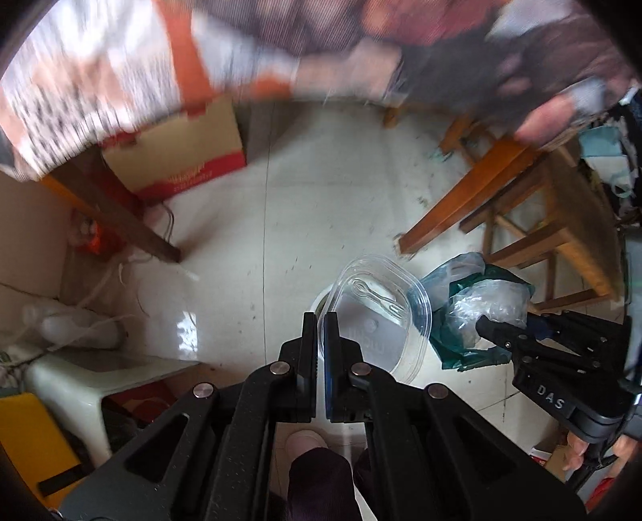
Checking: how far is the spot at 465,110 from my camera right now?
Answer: It's 0.147 m away.
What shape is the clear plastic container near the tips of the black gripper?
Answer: It is a rectangle with rounded corners.
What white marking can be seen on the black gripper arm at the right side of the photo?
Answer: The letters "PSI"
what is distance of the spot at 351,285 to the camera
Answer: It's roughly 0.172 m from the lens.
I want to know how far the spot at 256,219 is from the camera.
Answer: 0.621 m from the camera.
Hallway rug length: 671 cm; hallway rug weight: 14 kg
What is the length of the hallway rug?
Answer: 671 cm
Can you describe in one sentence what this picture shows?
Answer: A black gripper reaches toward a clear plastic container above a pale tiled floor, with a crumpled plastic bag, wooden furniture, a cardboard box and a patterned cloth around it.
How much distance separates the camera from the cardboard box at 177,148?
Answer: About 0.457 m.
